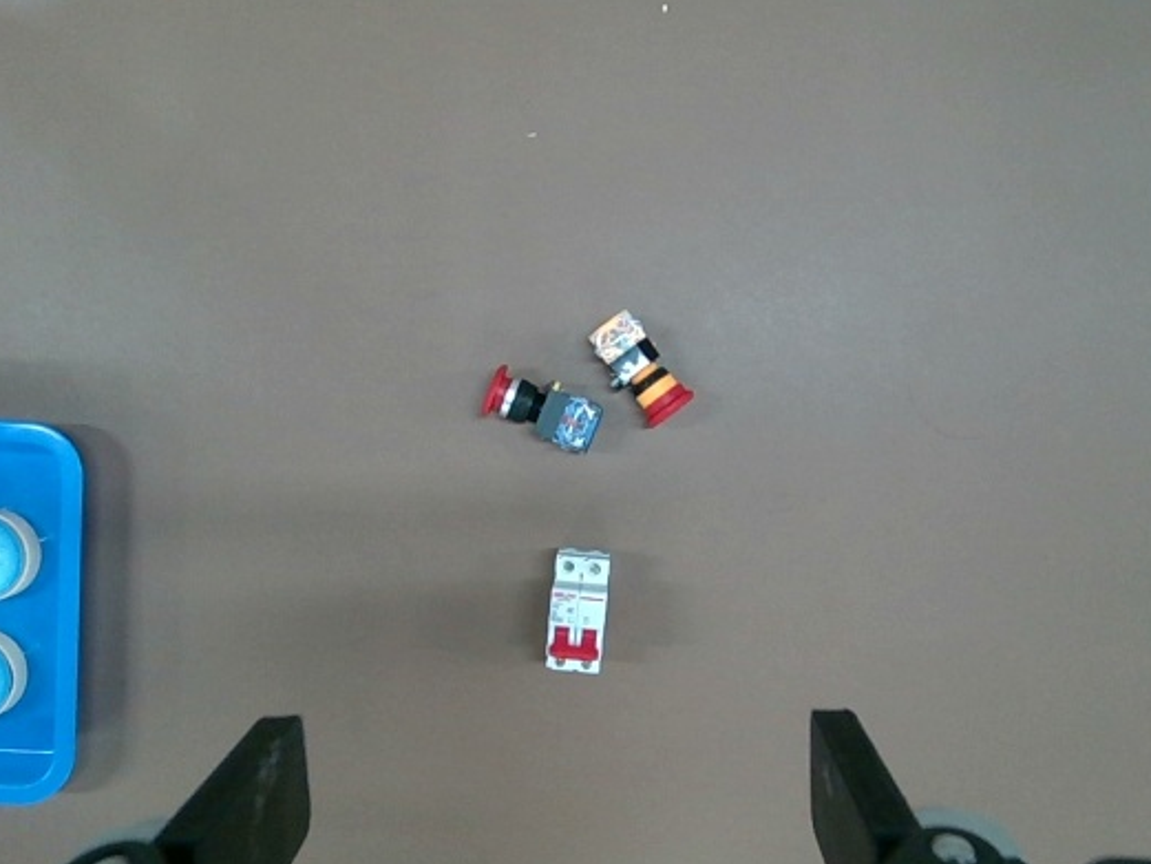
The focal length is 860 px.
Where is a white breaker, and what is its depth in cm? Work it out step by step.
Position in the image: (577, 610)
Edges: (572, 673), (582, 552)
Size in the image = sqrt((582 - 572)^2 + (673 - 552)^2) = 121 px
Real size ≈ 7.7 cm
Distance = focal length * real size / size in the image = 860 * 7.7 / 121 = 54.7 cm
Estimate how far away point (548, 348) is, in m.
0.600
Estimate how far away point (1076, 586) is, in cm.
60.4
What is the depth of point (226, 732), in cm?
60.8
